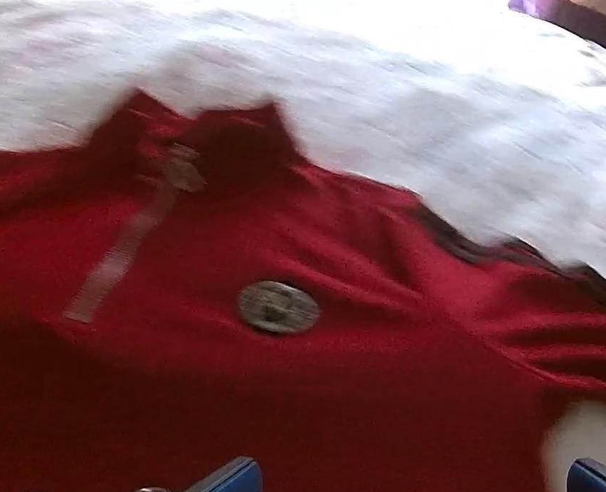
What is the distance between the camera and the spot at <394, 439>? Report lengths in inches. 8.1
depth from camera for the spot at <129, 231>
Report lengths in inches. 12.6
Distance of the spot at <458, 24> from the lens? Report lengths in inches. 39.0
